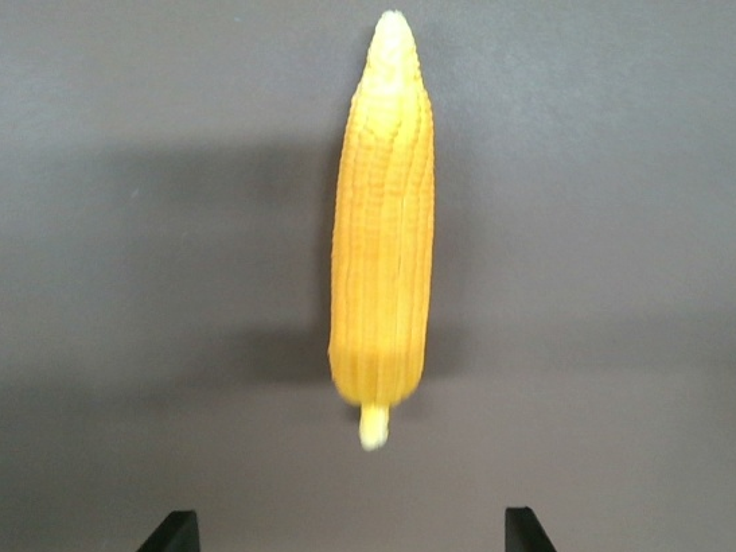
In the gripper's forward direction, the gap from the tips to the corn located at [385, 229] measures 0.08 meters.
The corn located at [385, 229] lies to the gripper's right.
In the wrist camera image, the vertical offset of the corn located at [385, 229] from the gripper's pointing line is 0.09 meters up.
